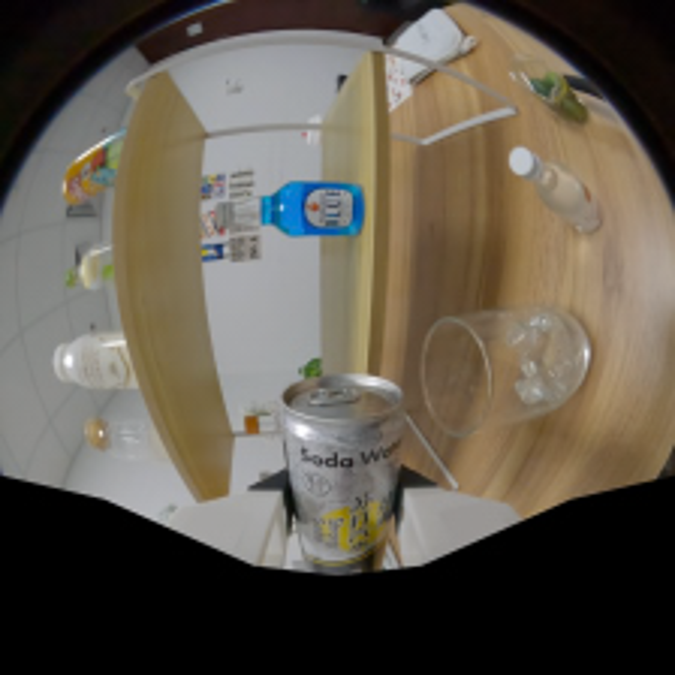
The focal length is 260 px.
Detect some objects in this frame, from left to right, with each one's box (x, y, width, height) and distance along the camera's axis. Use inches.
wooden shelf: [111, 72, 124, 428], 6.6 in
blue liquor bottle: [217, 181, 148, 57], 5.9 in
green plant: [298, 359, 24, 21], 58.8 in
wooden shelf: [319, 54, 70, 320], 5.8 in
clear glass cup: [422, 307, 169, 130], 4.3 in
ice cube: [506, 322, 21, 25], 4.1 in
ice cube: [515, 377, 30, 30], 3.9 in
ice cube: [521, 359, 18, 18], 3.9 in
ice cube: [530, 313, 27, 18], 4.4 in
ice cube: [545, 380, 22, 24], 4.2 in

